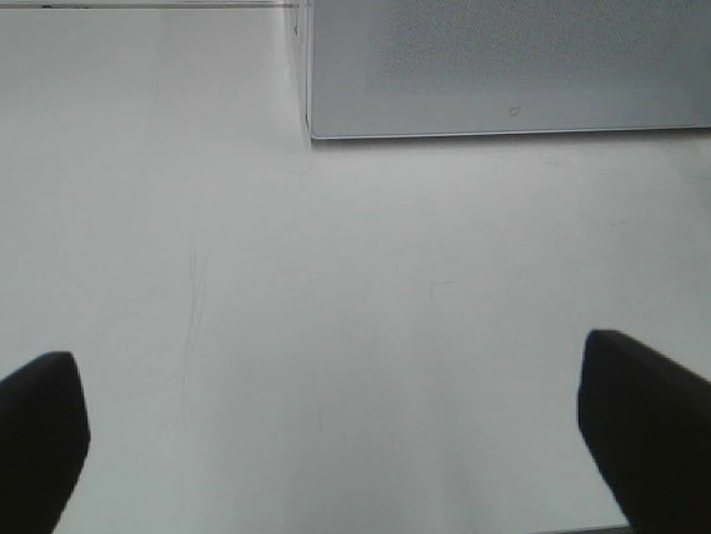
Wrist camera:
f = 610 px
At what distance from the camera does the spot at 436,56 appear?
[A] 5.7 cm [B] 48.2 cm [C] 11.6 cm [D] 23.7 cm
Answer: B
Is the separation between the bare table at 253,310 and the camera under 34 cm?
[A] No [B] Yes
Answer: A
Report the depth value at the spot at 536,463.
[A] 18.7 cm [B] 159.2 cm [C] 38.2 cm [D] 77.9 cm
Answer: C
Give the depth of the spot at 417,93 relative to the camera.
[A] 50.7 cm [B] 25.0 cm [C] 35.6 cm
Answer: A
Compute the norm of the vector from the bare table at 253,310 to the spot at 536,463.
[A] 32.1 cm [B] 20.8 cm
Answer: B
Camera distance of the spot at 700,367?
[A] 16.3 cm [B] 43.1 cm [C] 26.5 cm
Answer: B
